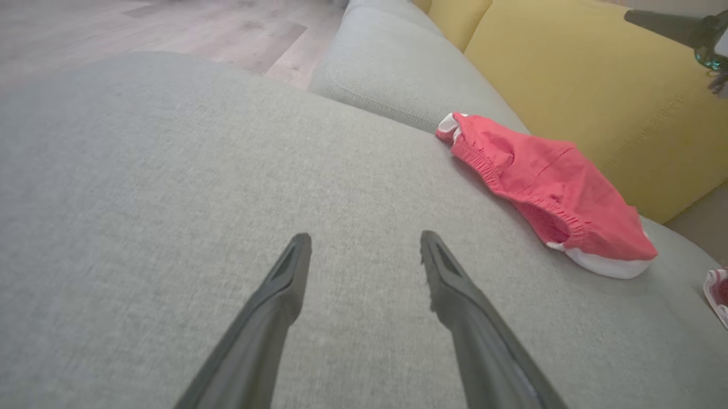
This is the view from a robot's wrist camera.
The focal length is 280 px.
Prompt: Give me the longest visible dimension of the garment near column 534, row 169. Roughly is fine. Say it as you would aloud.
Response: Twenty-four centimetres

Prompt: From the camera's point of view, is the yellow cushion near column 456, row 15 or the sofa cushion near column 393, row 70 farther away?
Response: The yellow cushion

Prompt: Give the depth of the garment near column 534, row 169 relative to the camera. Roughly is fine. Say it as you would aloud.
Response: Thirty-one centimetres

